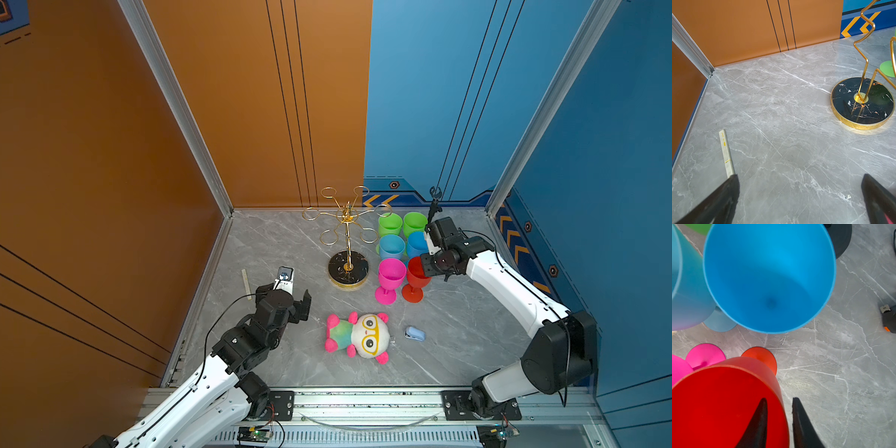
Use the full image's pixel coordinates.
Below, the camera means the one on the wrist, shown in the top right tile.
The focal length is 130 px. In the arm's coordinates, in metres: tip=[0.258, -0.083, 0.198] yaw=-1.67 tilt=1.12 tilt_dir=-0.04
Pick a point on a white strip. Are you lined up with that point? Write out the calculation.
White strip: at (726, 153)
Where the gripper would land if lowered straight down: (811, 200)
Gap right in the picture ≈ -0.205 m
Gap up in the picture ≈ 0.094 m
Picture right, in the arm's axes = (cos(yaw), sin(yaw)) = (cos(-1.67), sin(-1.67)) = (-0.099, -0.995)
Picture up, in the arm's axes = (-sin(yaw), cos(yaw)) = (0.995, -0.099)
Move = gap right × picture right + gap up × picture up = -0.205 × (-0.099, -0.995) + 0.094 × (0.995, -0.099) = (0.114, 0.195) m
Goal = tip + move = (0.258, -0.083) + (0.114, 0.195) = (0.372, 0.112) m
Length of the move = √(0.114² + 0.195²) = 0.226 m
Lined up (within 0.02 m)? 0.226 ≥ 0.02, so no
